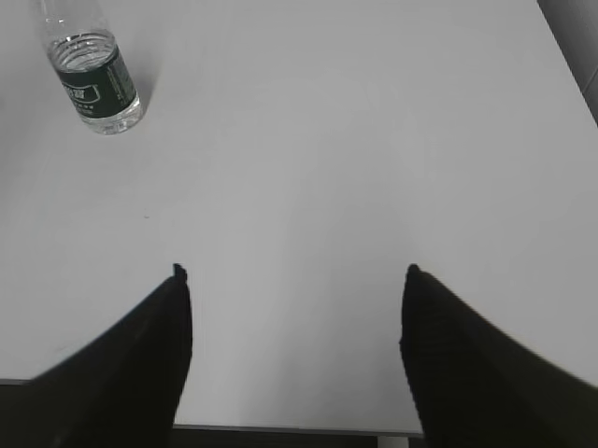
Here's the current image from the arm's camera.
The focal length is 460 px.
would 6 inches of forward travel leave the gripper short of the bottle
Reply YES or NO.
YES.
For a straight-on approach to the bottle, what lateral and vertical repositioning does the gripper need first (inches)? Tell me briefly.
Just 6.9 inches to the left and 1.6 inches up.
